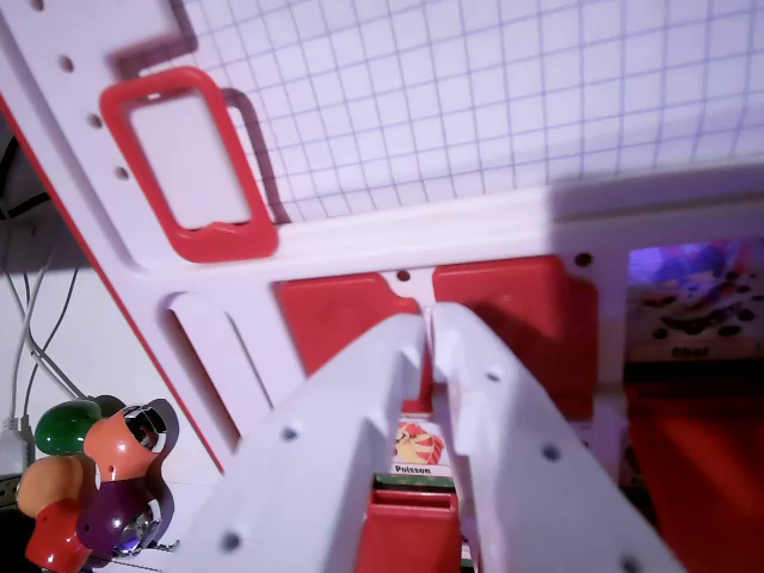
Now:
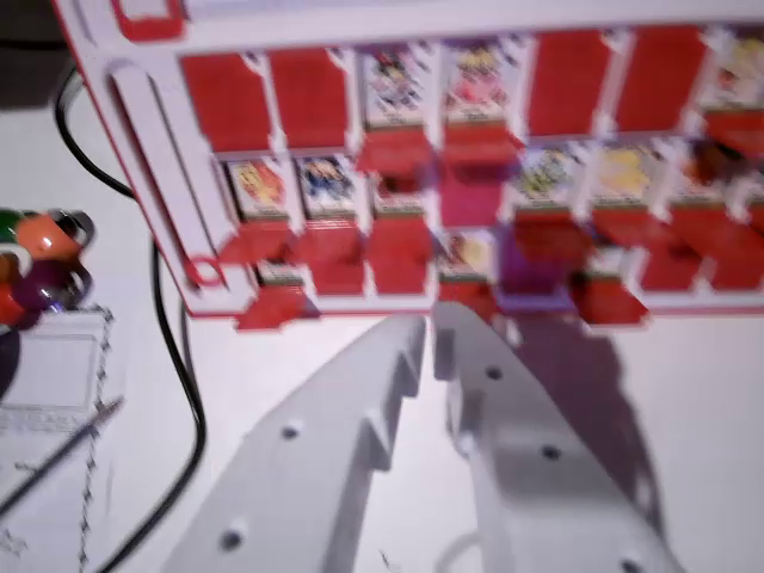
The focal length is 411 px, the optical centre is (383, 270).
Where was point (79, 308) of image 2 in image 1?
[156, 541]
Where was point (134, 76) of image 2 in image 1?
[203, 313]
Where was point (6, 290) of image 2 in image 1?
[71, 523]
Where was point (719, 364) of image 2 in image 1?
out of view
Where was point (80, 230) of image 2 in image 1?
[160, 435]
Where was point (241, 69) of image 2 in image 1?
[381, 296]
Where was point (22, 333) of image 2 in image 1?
[93, 566]
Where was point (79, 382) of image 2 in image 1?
out of view
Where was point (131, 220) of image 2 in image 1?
hidden
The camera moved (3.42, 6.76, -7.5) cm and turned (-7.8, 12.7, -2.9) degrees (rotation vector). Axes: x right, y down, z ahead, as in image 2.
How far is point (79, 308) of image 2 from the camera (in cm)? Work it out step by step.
Same point in image 1: (156, 541)
Lens distortion: small
With the camera's turn undone = (156, 541) rotated by (7.8, -12.7, 2.9) degrees = (30, 488)
Shift in y = 488 - 308 = 180 px
Pixels from centre = 488 - 270 = 218 px
Depth = (focal length * move down - pixels from centre * move ahead) / shift = (411 * 6.76 - 218 * (-7.5)) / 180 = (2778.36 - (-1635)) / 180 = 4413.36 / 180 = 24.5 cm
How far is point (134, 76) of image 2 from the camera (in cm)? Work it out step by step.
Same point in image 1: (203, 313)
Lens distortion: small
With the camera's turn undone = (203, 313) rotated by (7.8, -12.7, 2.9) degrees = (81, 246)
Shift in y = 246 - 76 = 170 px
Pixels from centre = 246 - 270 = -24 px
Depth = (focal length * move down - pixels from centre * move ahead) / shift = (411 * 6.76 - (-24) * (-7.5)) / 170 = (2778.36 - 180) / 170 = 2598.36 / 170 = 15.3 cm
